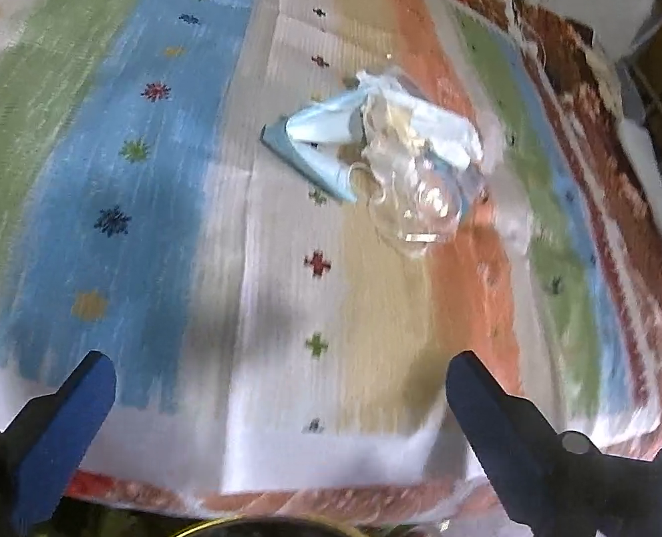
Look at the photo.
Operator: Looking at this photo, is pixel [104, 367] or pixel [149, 57] farther from where the picture was taken?
Robot: Pixel [149, 57]
Operator: How far are the striped bedspread near [141, 137] and pixel [159, 322] from each other? No need to be exact.
Robot: 14cm
Operator: how far away is pixel [3, 61] from the camera in this shot
No need to be exact.
Robot: 22cm
Operator: Quick check: how far is pixel [104, 367] from pixel [3, 61]? No need to be exact.
Robot: 30cm
